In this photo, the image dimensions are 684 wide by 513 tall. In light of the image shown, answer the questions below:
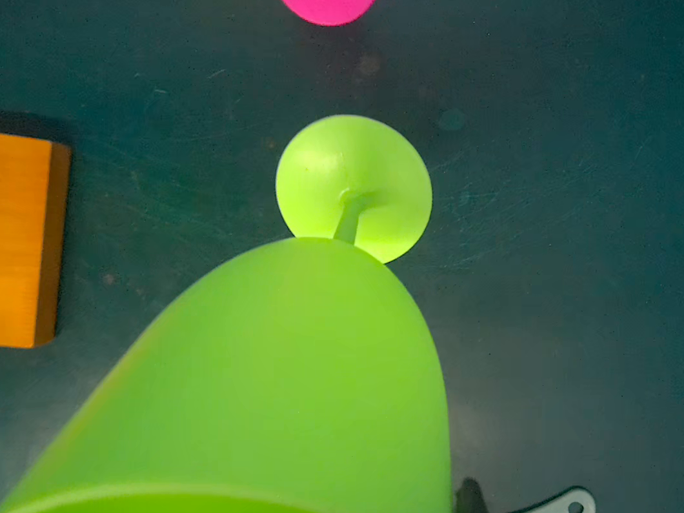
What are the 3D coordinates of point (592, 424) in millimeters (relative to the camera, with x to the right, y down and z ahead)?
(197, 125, 309)

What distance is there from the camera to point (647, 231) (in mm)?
298

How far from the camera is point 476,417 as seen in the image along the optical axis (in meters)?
0.317

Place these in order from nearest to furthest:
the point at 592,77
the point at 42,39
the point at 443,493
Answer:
the point at 443,493, the point at 592,77, the point at 42,39

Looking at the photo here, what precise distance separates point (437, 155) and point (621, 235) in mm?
156

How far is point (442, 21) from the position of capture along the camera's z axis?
1.001 feet

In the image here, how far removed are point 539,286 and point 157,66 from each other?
30.1 centimetres

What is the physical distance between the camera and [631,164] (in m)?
0.297

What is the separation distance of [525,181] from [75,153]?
0.305 m

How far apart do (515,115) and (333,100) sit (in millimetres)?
132

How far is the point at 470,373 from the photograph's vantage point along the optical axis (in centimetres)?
31.5

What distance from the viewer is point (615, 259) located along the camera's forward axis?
0.988 feet

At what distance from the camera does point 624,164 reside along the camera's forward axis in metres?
0.297

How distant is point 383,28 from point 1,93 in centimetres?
24.6

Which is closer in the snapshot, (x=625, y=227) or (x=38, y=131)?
(x=625, y=227)

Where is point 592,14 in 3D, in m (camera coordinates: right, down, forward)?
(0.187, -0.171, 0.294)

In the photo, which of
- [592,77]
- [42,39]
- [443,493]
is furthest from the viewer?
[42,39]

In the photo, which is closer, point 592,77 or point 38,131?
point 592,77

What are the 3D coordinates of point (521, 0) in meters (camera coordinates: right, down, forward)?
(0.131, -0.176, 0.298)

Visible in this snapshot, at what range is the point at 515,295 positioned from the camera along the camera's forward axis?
309 mm

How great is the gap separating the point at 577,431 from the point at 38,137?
1.389ft

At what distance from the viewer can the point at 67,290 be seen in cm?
33.6

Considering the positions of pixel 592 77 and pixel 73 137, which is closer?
pixel 592 77
